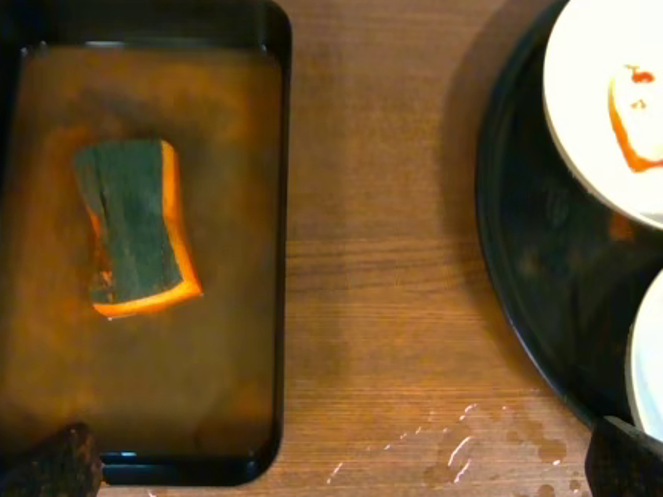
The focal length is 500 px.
Should the robot shift its gripper right or left to make more space between the gripper and the sponge? Answer: right
In the photo, is the sponge right or left of the tray at (x=576, y=261)? Answer: left
Does a forward translation of 10 cm leave the gripper's fingertips short of the point level with the sponge? Reply YES or NO. Answer: YES
If the gripper moves 30 cm straight forward, do its fingertips overshoot the position level with the tray at (x=576, y=261)? Reply YES or NO. Answer: YES
can you tell me if the tray at (x=576, y=261) is down or up from the sponge in the picture? Answer: down
